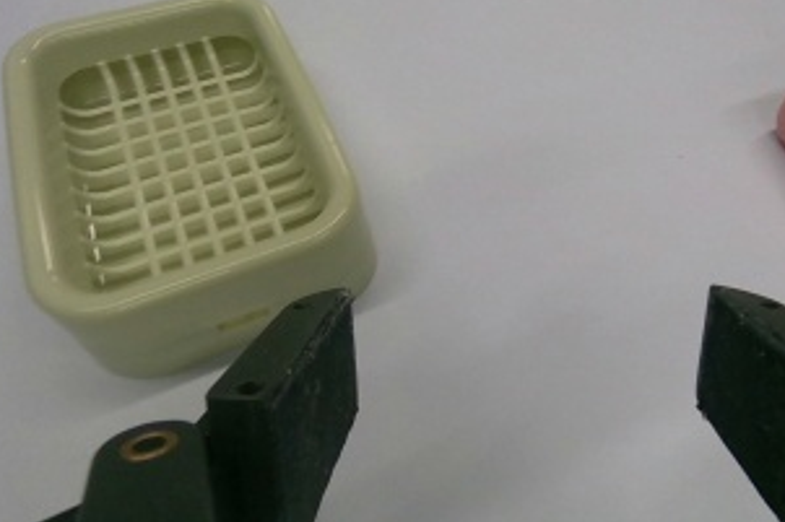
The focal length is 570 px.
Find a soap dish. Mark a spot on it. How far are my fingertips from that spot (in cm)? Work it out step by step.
Where the fingertips would meet: pixel (518, 331), depth ≈ 11.4 cm
Soap dish: pixel (193, 222), depth ≈ 16.2 cm
Ahead = object depth - fingertip depth = 16.2 - 11.4 = 4.8 cm
Right of the fingertips ≈ -9.0 cm
Down from the fingertips ≈ -2.8 cm
Distance = √(ahead² + right² + down²) = √(4.8² + (-9.0)² + (-2.8)²) = 10.6 cm
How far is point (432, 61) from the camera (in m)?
0.231
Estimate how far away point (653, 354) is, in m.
0.167
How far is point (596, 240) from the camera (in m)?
0.188
